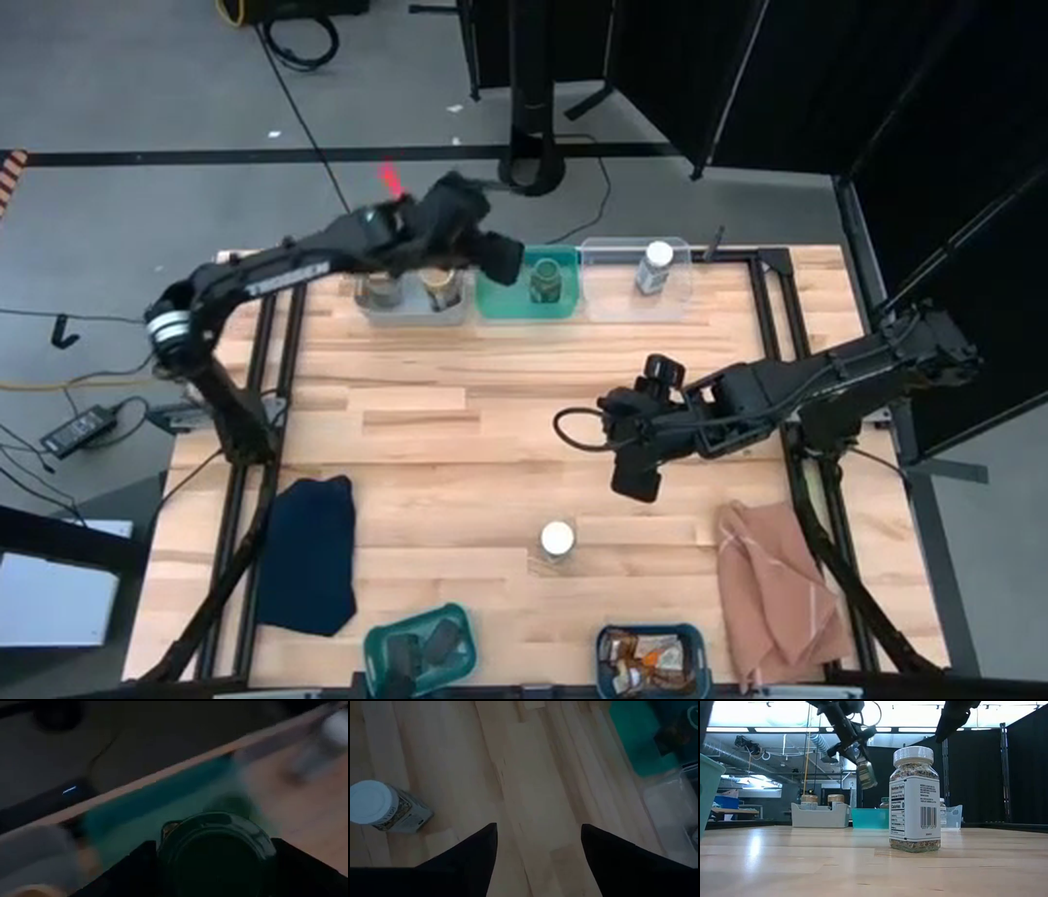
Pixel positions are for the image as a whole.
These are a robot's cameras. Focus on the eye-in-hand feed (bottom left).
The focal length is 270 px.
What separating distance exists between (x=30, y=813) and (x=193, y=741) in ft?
3.322

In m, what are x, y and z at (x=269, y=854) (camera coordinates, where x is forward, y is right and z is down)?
(0.089, 0.032, 0.019)

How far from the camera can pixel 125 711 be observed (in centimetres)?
155.4

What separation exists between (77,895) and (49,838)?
0.738 feet

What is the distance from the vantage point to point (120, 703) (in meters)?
1.573

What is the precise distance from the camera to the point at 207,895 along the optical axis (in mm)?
90

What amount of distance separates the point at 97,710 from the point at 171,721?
1.364 ft

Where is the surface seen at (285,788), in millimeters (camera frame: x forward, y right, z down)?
(421, 177, -17)

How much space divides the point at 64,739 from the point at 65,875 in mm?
1236

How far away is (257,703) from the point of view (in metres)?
1.766

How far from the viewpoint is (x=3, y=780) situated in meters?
1.237

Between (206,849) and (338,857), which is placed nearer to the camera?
(206,849)

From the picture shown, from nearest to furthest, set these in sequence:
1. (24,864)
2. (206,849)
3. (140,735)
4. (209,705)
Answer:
(206,849), (24,864), (140,735), (209,705)

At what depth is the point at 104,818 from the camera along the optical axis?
300mm

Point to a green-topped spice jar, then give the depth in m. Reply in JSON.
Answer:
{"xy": [217, 874], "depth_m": 0.091}

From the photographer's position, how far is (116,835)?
343 mm

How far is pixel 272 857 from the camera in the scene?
0.290 ft

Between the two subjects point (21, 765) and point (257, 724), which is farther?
point (257, 724)
